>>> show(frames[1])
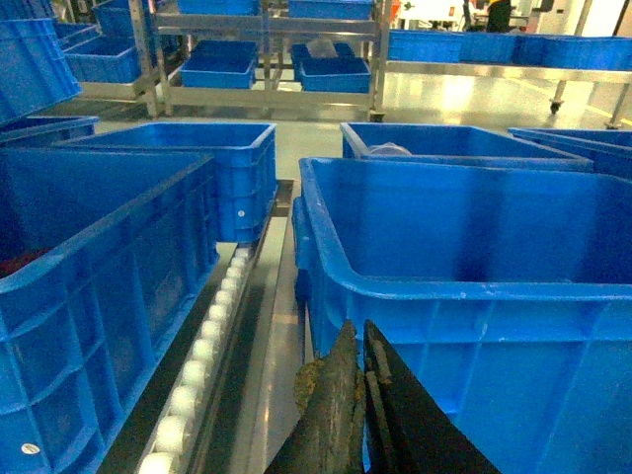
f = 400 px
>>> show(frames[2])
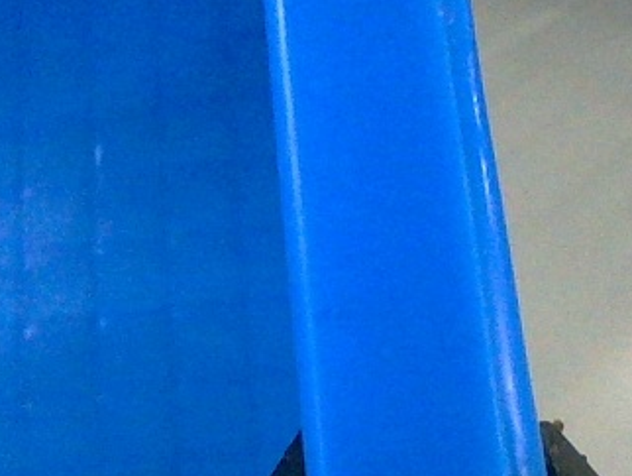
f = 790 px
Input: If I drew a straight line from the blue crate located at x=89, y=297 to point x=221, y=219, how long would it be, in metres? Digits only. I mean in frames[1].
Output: 0.396
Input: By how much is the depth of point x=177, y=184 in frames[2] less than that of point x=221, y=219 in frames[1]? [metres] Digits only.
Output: 0.423
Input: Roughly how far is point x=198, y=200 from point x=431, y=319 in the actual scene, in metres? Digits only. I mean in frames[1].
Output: 0.407
